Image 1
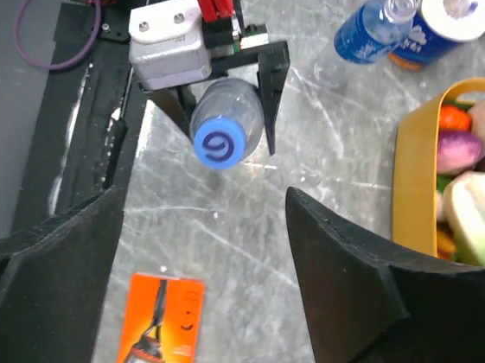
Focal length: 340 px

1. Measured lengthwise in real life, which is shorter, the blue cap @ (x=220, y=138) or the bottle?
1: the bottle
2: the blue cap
2: the blue cap
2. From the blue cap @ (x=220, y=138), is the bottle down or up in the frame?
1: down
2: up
2: up
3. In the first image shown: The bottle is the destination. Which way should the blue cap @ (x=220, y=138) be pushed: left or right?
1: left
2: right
2: right
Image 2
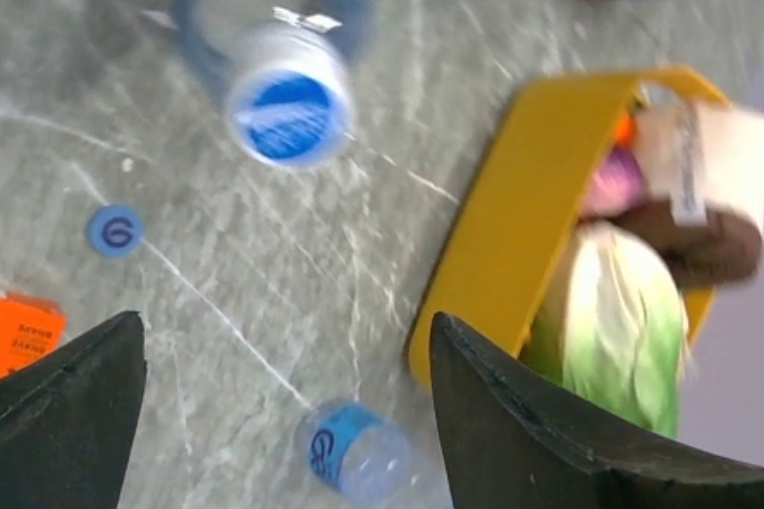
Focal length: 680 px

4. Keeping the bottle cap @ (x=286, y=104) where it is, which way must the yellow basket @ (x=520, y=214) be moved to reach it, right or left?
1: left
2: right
1: left
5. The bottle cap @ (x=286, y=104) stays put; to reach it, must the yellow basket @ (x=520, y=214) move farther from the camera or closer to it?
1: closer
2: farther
1: closer
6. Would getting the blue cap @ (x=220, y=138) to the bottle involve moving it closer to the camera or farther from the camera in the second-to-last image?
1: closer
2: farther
2: farther
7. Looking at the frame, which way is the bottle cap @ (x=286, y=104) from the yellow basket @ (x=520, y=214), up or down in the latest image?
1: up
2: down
1: up
